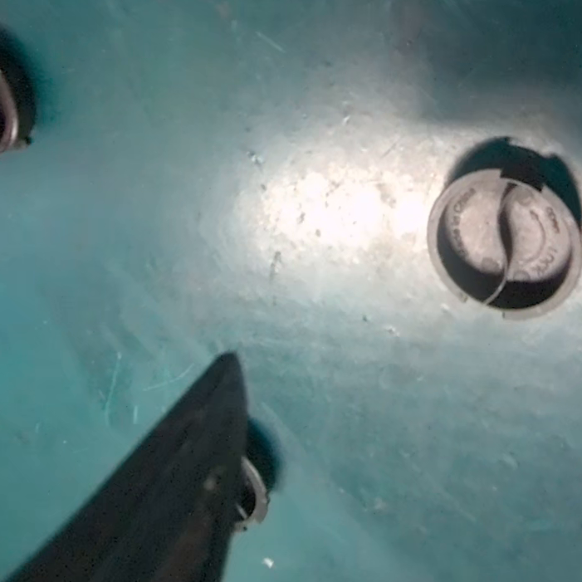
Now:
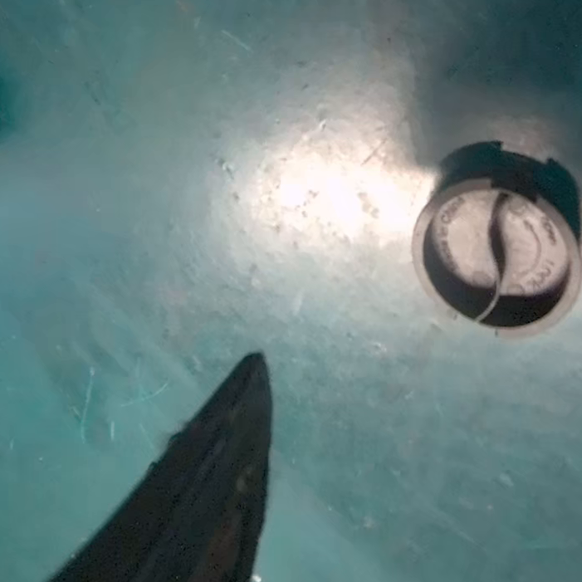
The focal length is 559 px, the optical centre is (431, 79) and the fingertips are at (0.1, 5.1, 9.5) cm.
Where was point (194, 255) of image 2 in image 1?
[222, 243]
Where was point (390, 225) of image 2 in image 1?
[406, 214]
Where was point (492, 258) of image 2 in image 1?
[500, 245]
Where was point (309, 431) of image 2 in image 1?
[324, 414]
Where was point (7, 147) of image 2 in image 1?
[52, 139]
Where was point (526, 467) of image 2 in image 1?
[529, 448]
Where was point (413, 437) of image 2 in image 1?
[423, 419]
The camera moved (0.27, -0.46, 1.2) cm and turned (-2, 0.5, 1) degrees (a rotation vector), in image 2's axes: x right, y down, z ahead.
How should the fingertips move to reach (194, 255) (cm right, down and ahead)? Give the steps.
Same point in image 1: (222, 243)
Lens distortion: small
Corrected for the turn = (222, 243) rotated by (2, -0.5, -1) degrees = (221, 226)
Parallax in y = 226 - 255 = -29 px
Pixels from centre = 226 - 79 = 147 px
Depth = (focal length · move down - pixels from centre · move ahead) / parallax = (559 · (-0.46) - 147 · 1.2) / (-29) = (-257.14 - 176.4) / (-29) = -433.54 / (-29) = 14.9 cm
Right of the camera ≈ -6.3 cm
Down from the camera ≈ 4.4 cm
Offset = (right, down, depth) - fingertips = (-6.3, 4.4, 14.9) - (0.1, 5.1, 9.5) = (-6.4, -0.7, 5.4) cm
Between the fingers? no
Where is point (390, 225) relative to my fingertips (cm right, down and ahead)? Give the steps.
Same point in image 1: (406, 214)
Lens distortion: small
Corrected for the turn = (406, 214) rotated by (2, -0.5, -1) degrees = (403, 194)
Parallax in y = 194 - 225 = -31 px
Pixels from centre = 194 - 79 = 115 px
Depth = (focal length · move down - pixels from centre · move ahead) / parallax = (559 · (-0.46) - 115 · 1.2) / (-31) = (-257.14 - 138) / (-31) = -395.14 / (-31) = 12.7 cm
Right of the camera ≈ -0.9 cm
Down from the camera ≈ 3.1 cm
Offset = (right, down, depth) - fingertips = (-0.9, 3.1, 12.7) - (0.1, 5.1, 9.5) = (-1.0, -2.0, 3.2) cm
Between the fingers? no
